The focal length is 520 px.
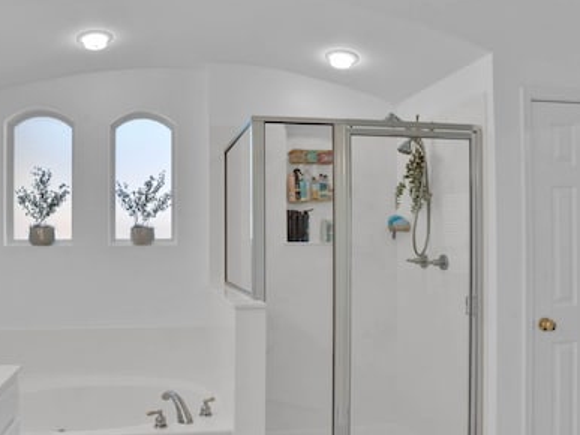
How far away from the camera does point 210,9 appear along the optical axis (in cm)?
279

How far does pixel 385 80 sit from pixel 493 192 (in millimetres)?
1139

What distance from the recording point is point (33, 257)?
11.1 feet

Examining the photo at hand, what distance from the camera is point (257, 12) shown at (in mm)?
2848

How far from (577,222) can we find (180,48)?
2455 mm

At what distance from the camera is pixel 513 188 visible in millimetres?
2866

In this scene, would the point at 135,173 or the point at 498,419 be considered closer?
the point at 498,419

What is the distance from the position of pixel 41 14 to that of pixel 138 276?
177 centimetres

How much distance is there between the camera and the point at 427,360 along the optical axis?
305cm

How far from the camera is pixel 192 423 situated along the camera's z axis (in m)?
2.39

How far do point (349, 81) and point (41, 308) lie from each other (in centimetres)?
265

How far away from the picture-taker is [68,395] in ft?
10.3

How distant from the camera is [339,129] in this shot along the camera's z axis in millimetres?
2746

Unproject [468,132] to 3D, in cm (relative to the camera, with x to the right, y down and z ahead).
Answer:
(92, -44, 294)

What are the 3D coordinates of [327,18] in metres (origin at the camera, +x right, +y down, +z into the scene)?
(0.18, -1.05, 2.90)

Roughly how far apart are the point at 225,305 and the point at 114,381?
1.30 m

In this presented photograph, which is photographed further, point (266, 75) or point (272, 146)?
point (266, 75)

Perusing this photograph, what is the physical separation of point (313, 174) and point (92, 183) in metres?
1.68

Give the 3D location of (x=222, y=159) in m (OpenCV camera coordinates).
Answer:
(-0.47, -0.39, 3.56)

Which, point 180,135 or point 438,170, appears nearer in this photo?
point 438,170

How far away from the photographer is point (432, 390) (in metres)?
3.03
